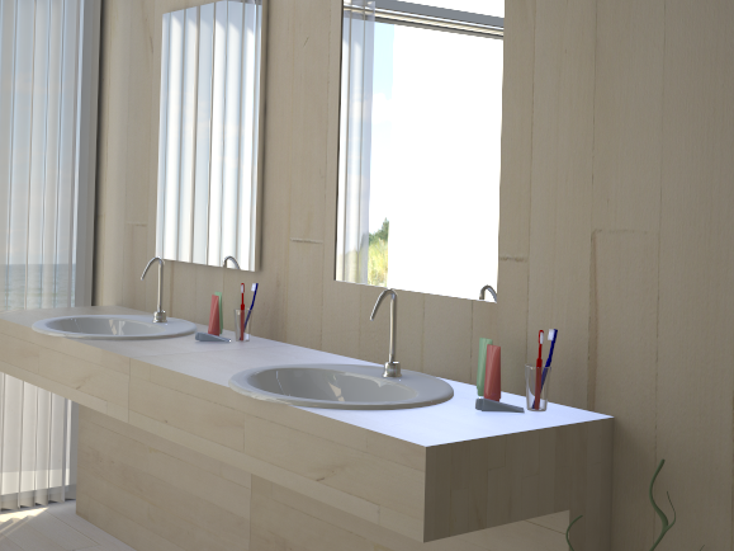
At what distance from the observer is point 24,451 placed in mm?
4253

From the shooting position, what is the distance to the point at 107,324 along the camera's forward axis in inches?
151

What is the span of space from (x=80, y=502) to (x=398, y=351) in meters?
1.83

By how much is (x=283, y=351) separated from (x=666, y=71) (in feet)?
4.70

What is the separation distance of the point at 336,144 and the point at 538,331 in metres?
0.91

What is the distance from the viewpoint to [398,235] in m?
2.98

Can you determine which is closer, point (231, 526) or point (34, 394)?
point (231, 526)

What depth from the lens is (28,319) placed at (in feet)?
12.5

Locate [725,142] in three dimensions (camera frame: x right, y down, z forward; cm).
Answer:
(70, -26, 218)

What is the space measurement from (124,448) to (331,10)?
1.73m

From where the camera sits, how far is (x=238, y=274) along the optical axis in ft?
11.8

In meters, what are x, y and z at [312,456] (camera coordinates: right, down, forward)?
(-0.11, 0.37, 2.38)

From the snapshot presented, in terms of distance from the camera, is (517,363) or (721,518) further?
(517,363)

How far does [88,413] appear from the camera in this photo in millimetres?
4198

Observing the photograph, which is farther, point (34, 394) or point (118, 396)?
point (34, 394)

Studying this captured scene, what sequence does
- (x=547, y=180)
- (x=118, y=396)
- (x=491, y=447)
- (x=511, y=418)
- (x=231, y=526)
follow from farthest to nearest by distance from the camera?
1. (x=231, y=526)
2. (x=118, y=396)
3. (x=547, y=180)
4. (x=511, y=418)
5. (x=491, y=447)

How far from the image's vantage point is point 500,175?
2670mm

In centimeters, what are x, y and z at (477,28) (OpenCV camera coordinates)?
(27, -61, 272)

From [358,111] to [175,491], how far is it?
1.41 meters

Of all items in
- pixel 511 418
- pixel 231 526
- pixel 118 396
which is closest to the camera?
pixel 511 418

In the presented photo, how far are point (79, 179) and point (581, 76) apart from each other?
2414 millimetres

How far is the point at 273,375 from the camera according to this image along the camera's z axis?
2849 mm

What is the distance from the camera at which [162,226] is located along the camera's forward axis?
13.0 feet
